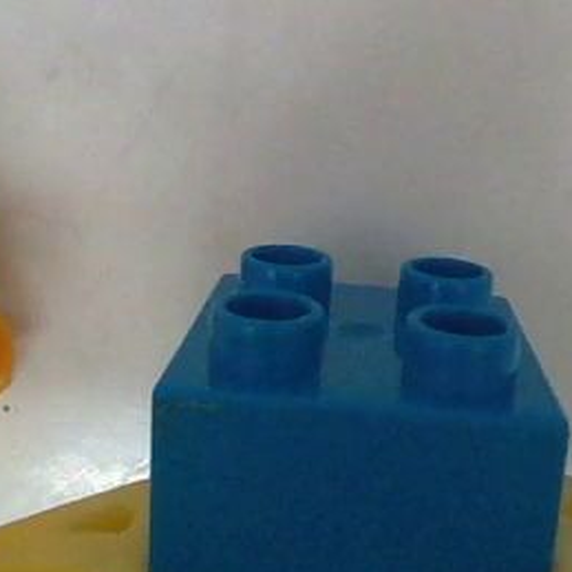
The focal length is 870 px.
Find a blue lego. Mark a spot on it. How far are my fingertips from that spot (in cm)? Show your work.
Where the fingertips would meet: pixel (337, 520), depth ≈ 9.4 cm
Blue lego: pixel (361, 442), depth ≈ 6.8 cm
Forward = object depth − fingertip depth = 6.8 − 9.4 = -2.6 cm
Right of the fingertips ≈ 0.1 cm
Down from the fingertips ≈ -1.5 cm
Total distance = √(forward² + right² + down²) = √((-2.6)² + 0.1² + (-1.5)²) = 3.0 cm
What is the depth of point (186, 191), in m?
0.114
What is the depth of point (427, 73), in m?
0.108
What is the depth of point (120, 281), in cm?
11.7
